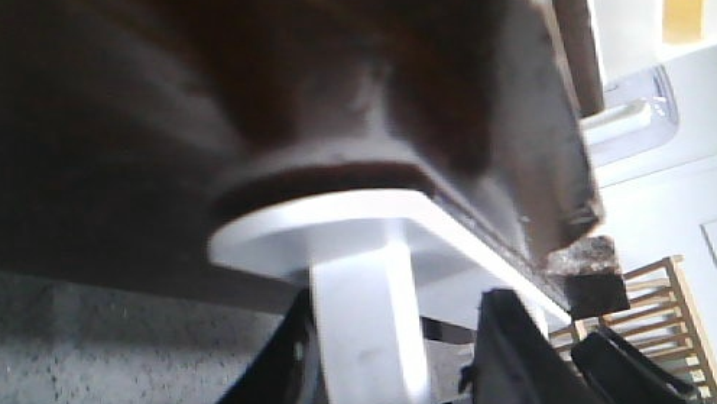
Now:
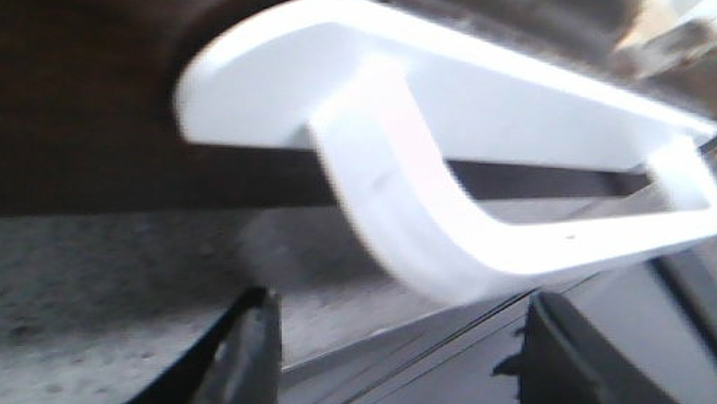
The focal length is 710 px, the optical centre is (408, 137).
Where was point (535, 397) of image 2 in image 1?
on the gripper
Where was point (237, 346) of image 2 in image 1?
on the gripper
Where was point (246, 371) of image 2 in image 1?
on the gripper
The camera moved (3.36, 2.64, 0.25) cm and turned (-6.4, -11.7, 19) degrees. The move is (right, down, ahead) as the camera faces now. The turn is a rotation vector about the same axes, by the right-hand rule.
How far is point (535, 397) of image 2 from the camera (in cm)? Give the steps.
Same point in image 1: it moves with the camera, so can't triangulate
Estimated depth ≈ 11.1 cm
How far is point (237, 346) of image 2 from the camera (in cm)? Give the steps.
Same point in image 1: it moves with the camera, so can't triangulate
Estimated depth ≈ 9.0 cm
